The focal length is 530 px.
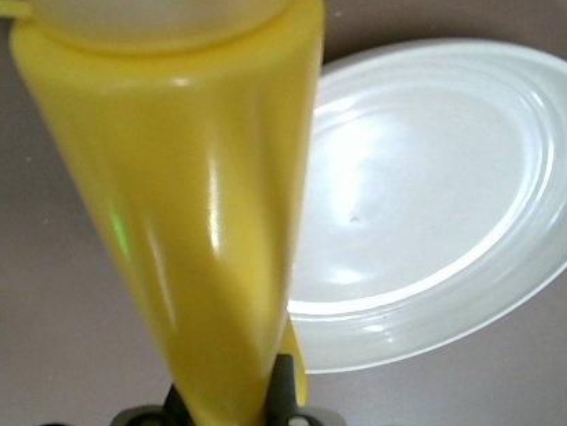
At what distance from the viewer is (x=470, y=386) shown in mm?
430

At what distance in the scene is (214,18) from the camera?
0.098 metres

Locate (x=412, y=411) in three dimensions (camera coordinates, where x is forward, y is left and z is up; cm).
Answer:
(44.4, -10.6, -16.3)

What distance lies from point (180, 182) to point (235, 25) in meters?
0.034

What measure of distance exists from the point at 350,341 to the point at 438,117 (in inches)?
5.74

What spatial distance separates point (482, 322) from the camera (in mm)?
293

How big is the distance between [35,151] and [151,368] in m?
0.169

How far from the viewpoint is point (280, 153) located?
0.119 m

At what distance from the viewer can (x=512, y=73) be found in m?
0.188

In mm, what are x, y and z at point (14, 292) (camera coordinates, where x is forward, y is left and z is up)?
(242, 123, -36)

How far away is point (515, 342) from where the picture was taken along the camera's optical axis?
39.0 cm

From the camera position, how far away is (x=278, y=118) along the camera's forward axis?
4.45 inches

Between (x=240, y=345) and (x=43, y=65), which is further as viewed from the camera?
(x=240, y=345)

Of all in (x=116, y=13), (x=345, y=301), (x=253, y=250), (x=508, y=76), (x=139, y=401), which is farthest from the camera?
(x=139, y=401)

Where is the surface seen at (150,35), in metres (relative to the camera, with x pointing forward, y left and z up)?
(0.092, 0.023, 0.031)

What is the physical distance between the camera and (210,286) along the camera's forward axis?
4.26 inches

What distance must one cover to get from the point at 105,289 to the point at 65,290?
0.059ft

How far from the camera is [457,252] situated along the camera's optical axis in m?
0.278

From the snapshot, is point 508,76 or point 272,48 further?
point 508,76

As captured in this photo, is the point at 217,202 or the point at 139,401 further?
the point at 139,401

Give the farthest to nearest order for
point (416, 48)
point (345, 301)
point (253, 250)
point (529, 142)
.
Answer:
point (345, 301)
point (529, 142)
point (416, 48)
point (253, 250)

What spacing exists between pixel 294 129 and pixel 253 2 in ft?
0.098
